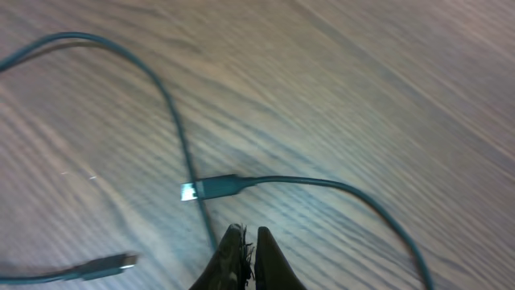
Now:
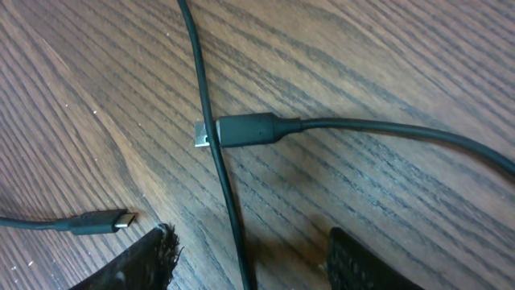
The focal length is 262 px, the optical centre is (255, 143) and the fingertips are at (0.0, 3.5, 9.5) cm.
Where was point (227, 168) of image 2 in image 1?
[207, 214]
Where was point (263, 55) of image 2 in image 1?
[226, 134]
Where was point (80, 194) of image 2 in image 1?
[80, 247]
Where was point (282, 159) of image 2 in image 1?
[243, 204]
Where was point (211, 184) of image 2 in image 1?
[195, 227]
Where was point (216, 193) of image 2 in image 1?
[199, 233]
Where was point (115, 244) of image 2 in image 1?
[114, 283]
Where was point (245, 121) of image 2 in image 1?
[218, 181]
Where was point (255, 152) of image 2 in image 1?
[225, 201]
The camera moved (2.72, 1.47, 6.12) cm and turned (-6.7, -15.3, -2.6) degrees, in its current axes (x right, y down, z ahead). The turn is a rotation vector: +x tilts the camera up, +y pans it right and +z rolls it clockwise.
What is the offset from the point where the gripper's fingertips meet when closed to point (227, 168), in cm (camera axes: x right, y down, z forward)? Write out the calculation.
Same point in image 1: (207, 214)
Lens distortion: small
With the camera's turn undone = (207, 214) rotated by (6.7, 15.3, 2.6) degrees = (276, 180)
Shift in x = 276 - 227 = 49 px
Pixels from centre = 276 - 255 = 21 px
Depth = (focal length * move right - pixels from centre * move ahead) / shift = (262 * 2.72 - 21 * 6.12) / 49 = (712.64 - 128.52) / 49 = 584.12 / 49 = 11.9 cm
Right of the camera = (x - centre x) * depth / focal length = (227 - 255) * 11.9 / 262 = -1.3 cm
Down from the camera = (y - centre y) * depth / focal length = (168 - 143) * 11.9 / 262 = 1.1 cm
Offset = (right, down, depth) - fingertips = (-1.3, 1.1, 11.9) - (0.0, 3.5, 9.5) = (-1.3, -2.4, 2.4) cm
Between the fingers? no
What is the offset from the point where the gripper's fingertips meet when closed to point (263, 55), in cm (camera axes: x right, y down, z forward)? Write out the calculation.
Same point in image 1: (226, 134)
Lens distortion: small
With the camera's turn undone = (226, 134) rotated by (6.7, 15.3, 2.6) degrees = (298, 103)
Shift in y = 103 - 55 = 48 px
Pixels from centre = 103 - 143 = -40 px
Depth = (focal length * move down - pixels from centre * move ahead) / shift = (262 * 1.47 - (-40) * 6.12) / 48 = (385.14 - (-244.8)) / 48 = 629.94 / 48 = 13.1 cm
Right of the camera = (x - centre x) * depth / focal length = (263 - 255) * 13.1 / 262 = 0.4 cm
Down from the camera = (y - centre y) * depth / focal length = (55 - 143) * 13.1 / 262 = -4.4 cm
Offset = (right, down, depth) - fingertips = (0.4, -4.4, 13.1) - (0.0, 3.5, 9.5) = (0.4, -7.9, 3.6) cm
Between the fingers? no
